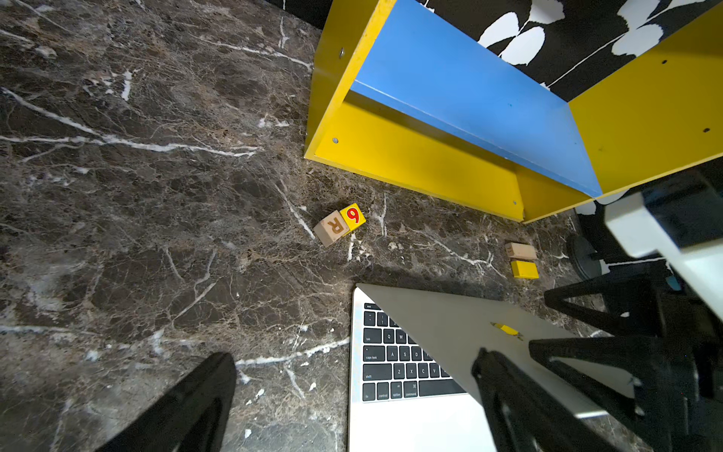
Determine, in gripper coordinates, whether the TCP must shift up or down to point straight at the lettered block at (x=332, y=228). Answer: down
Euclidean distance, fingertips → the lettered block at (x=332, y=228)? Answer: roughly 0.225 metres
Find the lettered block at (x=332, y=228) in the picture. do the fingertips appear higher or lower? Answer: lower
